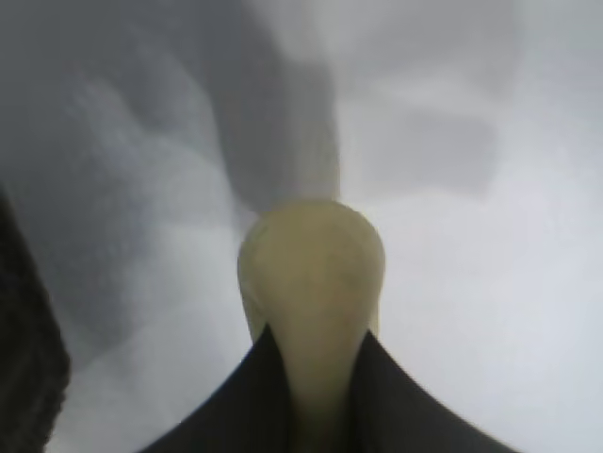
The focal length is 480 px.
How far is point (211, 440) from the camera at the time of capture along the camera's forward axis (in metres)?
0.07

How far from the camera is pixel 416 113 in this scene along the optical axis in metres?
0.17

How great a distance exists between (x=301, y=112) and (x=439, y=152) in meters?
0.05

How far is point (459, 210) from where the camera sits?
0.18m

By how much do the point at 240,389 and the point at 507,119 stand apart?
13.1cm

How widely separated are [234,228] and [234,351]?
56mm

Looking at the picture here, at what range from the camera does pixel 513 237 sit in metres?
0.18

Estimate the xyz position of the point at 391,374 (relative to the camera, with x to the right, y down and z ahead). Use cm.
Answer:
(1.5, 2.7, 8.4)

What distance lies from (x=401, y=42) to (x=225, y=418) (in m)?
0.13

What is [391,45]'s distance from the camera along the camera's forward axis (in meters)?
0.16

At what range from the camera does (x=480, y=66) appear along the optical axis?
0.16 m

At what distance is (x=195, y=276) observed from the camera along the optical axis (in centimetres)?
20.6

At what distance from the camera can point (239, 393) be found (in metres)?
0.08

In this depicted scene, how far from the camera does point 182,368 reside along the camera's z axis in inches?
8.61

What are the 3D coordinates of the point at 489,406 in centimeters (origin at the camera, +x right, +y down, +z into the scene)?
(7.7, 8.0, 20.5)

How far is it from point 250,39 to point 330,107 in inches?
1.43

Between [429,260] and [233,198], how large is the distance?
80 mm

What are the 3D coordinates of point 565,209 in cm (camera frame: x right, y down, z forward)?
(9.2, -0.2, 17.3)
